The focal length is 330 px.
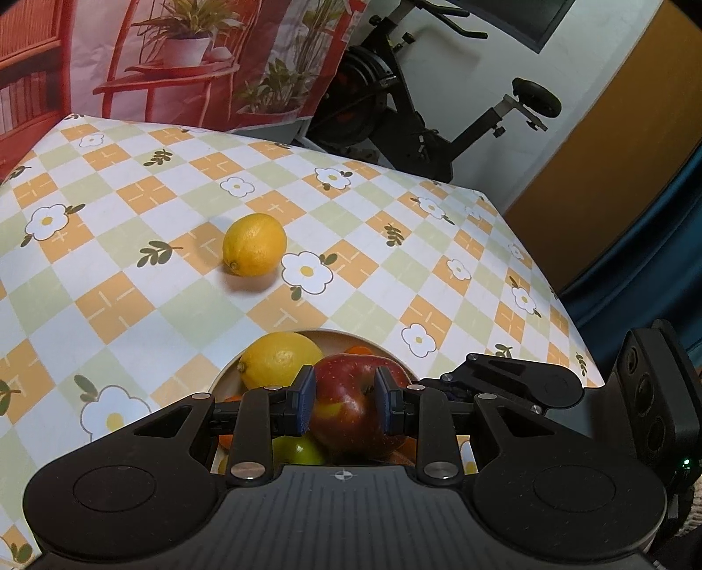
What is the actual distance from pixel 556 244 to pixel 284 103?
106.5 cm

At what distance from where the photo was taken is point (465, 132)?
1083 mm

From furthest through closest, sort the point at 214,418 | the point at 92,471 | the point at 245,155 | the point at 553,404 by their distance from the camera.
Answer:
the point at 245,155
the point at 553,404
the point at 214,418
the point at 92,471

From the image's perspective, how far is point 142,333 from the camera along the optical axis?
0.225 metres

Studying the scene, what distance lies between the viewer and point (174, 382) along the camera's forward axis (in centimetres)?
21.6

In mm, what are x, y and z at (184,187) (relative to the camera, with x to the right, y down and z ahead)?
(-187, -128, 338)

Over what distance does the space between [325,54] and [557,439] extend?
1.330m

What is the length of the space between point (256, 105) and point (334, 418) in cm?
112.9

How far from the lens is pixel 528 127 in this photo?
3.778 feet

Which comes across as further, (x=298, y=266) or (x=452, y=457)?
(x=298, y=266)

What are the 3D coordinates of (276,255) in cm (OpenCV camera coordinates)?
(-6.0, -3.6, 28.7)

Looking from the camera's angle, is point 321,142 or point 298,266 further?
point 321,142

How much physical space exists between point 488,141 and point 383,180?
109.5 cm

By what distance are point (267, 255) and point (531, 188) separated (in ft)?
2.864

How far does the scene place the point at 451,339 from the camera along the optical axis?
360 mm

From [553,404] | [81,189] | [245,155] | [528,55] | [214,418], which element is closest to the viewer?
[214,418]

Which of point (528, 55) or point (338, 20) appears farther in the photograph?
point (528, 55)

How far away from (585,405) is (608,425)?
0.023 m

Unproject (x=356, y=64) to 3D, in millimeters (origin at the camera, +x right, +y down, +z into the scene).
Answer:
(54, -969, 1119)

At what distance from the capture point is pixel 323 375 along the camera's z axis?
0.165 meters

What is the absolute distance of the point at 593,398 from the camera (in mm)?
155

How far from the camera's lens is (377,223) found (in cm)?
44.0

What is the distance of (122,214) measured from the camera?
0.919 ft
